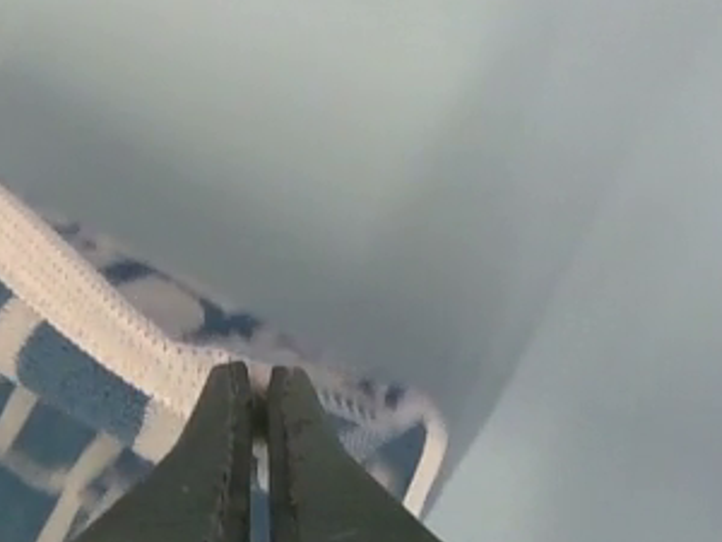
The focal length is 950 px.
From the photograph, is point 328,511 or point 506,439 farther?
point 506,439

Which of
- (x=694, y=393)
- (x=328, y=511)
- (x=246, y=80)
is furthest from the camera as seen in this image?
(x=246, y=80)

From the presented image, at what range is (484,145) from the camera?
32.5cm

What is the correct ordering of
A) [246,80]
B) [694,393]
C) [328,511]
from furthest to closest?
1. [246,80]
2. [694,393]
3. [328,511]

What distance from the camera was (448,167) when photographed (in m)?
0.33

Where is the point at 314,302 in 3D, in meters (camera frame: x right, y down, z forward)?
(-0.015, 0.012, 0.318)

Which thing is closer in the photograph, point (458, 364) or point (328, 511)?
point (328, 511)

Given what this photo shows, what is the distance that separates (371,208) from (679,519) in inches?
5.57

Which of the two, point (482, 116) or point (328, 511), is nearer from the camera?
point (328, 511)

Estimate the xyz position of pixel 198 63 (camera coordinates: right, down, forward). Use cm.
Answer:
(-6.1, -7.8, 35.7)

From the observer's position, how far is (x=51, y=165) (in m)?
0.36

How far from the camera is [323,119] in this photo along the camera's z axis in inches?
13.37

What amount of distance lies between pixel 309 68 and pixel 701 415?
181mm

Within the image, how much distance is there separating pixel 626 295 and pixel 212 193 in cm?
14.8

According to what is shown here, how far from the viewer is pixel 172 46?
0.36 meters

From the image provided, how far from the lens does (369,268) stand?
1.047 feet

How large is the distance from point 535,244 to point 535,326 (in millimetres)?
28

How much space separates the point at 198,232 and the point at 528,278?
0.386ft

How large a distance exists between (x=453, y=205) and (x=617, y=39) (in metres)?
0.08

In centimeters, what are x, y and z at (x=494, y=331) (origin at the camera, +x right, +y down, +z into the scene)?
(4.4, 2.1, 30.1)

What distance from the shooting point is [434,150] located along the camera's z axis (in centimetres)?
32.8

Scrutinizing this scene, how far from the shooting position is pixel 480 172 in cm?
32.3

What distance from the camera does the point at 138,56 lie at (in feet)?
1.20
